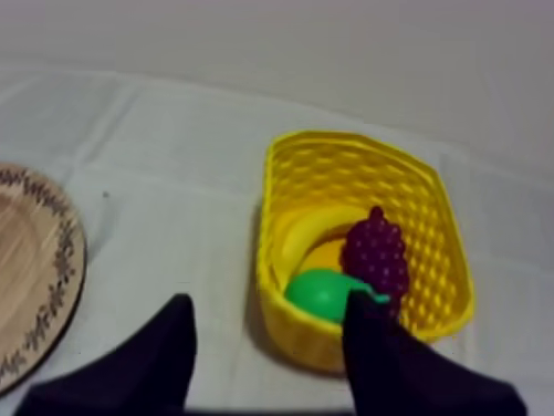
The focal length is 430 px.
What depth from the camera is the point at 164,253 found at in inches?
16.07

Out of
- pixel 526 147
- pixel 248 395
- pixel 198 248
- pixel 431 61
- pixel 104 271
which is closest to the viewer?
pixel 248 395

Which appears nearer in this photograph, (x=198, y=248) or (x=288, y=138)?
(x=288, y=138)

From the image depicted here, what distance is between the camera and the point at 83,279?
1.189 ft

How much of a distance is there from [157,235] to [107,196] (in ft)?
0.26

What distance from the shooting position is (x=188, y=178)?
481 mm

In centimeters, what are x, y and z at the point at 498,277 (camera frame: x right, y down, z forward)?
(26.6, 8.3, 46.4)

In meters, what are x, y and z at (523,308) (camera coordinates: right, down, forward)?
(0.291, 0.119, 0.439)

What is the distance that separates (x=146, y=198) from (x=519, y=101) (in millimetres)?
542

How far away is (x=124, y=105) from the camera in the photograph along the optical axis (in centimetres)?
55.0

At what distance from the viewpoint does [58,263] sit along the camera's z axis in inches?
14.32

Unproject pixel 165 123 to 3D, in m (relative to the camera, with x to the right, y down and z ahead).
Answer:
(-0.145, -0.110, 0.538)

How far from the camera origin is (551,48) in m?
0.50

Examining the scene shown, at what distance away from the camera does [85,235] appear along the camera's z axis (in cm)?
40.4

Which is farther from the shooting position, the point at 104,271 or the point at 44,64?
the point at 44,64

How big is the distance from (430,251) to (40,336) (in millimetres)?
362

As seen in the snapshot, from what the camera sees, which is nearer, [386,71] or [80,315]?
[80,315]

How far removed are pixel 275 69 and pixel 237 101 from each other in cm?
7.2

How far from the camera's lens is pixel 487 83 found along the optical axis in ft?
1.83

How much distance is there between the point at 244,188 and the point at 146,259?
0.14 m

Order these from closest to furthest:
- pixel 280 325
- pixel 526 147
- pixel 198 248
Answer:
pixel 280 325
pixel 198 248
pixel 526 147

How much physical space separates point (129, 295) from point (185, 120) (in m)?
0.27

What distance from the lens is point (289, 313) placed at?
0.892ft
